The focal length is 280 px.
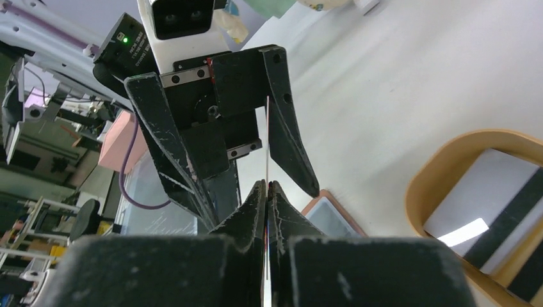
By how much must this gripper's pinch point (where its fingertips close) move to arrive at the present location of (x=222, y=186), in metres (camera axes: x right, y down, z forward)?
(-0.087, 0.043, 0.367)

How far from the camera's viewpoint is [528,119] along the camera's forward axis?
0.228m

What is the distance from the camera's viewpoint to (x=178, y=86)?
0.700 ft

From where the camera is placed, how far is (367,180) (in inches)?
12.23

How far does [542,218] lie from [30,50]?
34.88 inches

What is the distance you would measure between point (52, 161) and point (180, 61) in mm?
5551

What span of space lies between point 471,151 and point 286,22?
521 millimetres

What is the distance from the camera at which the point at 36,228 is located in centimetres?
373.3

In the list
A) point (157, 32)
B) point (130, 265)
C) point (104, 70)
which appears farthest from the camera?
point (104, 70)

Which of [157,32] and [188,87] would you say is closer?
[157,32]

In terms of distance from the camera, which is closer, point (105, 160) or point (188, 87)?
point (188, 87)

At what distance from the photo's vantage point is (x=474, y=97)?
0.872 ft

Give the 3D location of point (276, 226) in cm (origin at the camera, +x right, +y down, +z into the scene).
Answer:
(0.2, 2.2, 8.5)

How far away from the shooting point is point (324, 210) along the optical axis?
32.5 cm

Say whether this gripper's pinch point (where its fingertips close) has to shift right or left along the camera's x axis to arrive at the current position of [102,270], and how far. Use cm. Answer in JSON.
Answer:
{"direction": "left", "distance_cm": 1.8}

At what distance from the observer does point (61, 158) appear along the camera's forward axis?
15.068ft

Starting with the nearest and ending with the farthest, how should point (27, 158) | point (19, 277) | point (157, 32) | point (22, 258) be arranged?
point (157, 32) < point (19, 277) < point (22, 258) < point (27, 158)

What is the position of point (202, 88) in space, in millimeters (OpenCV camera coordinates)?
(-54, -53, 223)

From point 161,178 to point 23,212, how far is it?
5265mm

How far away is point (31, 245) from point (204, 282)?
4833 mm

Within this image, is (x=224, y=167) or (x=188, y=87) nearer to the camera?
(x=188, y=87)

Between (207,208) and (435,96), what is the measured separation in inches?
10.43

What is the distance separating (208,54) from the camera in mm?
220

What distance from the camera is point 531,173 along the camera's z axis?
0.653 ft

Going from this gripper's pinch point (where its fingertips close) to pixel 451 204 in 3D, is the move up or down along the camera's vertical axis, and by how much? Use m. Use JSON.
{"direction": "down", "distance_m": 0.025}

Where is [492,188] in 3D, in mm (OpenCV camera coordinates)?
(172, 27, 213)

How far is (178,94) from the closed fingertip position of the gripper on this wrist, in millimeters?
115
